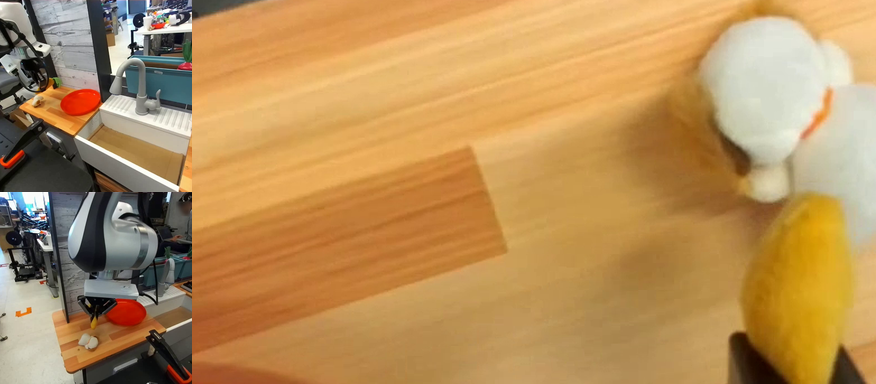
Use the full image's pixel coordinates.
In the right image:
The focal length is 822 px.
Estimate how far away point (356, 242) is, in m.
0.216
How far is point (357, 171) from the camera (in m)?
0.211
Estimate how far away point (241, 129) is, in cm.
20.3
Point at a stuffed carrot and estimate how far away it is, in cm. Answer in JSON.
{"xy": [800, 281], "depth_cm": 16.0}
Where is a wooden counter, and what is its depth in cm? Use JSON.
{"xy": [567, 345], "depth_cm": 23.7}
